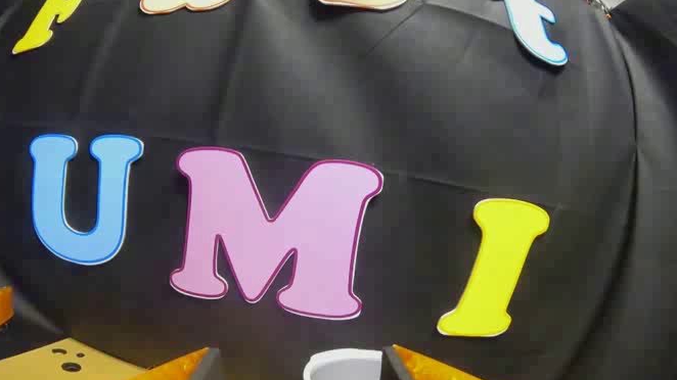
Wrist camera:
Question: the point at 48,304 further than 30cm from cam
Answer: yes

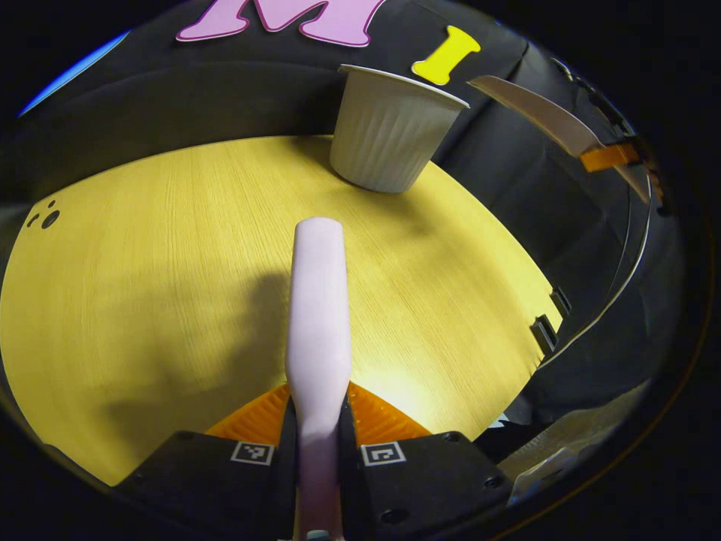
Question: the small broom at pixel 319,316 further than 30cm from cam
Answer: no

